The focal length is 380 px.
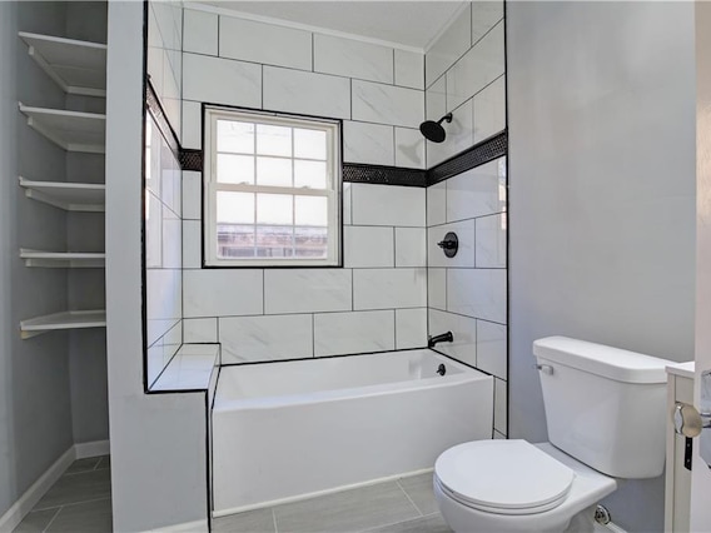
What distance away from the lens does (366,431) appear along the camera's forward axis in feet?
6.30

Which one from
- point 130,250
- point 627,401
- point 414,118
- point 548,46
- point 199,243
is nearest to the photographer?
point 627,401

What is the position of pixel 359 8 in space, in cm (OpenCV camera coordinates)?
(3, -165, 241)

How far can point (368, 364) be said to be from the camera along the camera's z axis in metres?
2.71

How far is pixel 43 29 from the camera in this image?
1.90 m

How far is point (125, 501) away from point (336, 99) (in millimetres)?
2535

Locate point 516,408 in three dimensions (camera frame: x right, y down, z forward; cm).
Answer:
(86, 76, 200)

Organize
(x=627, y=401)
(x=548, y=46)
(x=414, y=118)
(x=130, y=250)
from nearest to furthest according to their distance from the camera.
(x=627, y=401)
(x=130, y=250)
(x=548, y=46)
(x=414, y=118)

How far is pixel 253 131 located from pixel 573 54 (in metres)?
1.90

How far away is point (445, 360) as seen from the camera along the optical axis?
257 centimetres

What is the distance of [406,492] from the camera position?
187 centimetres

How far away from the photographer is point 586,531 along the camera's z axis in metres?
1.31

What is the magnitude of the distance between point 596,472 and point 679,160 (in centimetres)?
111

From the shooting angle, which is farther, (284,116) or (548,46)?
(284,116)

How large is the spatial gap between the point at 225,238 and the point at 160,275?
762 mm

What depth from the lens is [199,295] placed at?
2.42 metres

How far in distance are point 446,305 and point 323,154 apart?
4.57 ft

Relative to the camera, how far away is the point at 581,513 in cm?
131

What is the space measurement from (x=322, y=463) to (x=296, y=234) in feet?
4.80

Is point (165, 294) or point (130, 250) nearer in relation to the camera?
point (130, 250)

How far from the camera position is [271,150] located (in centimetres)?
262

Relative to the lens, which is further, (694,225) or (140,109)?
(140,109)

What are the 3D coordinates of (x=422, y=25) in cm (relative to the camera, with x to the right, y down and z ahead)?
(46, -166, 258)
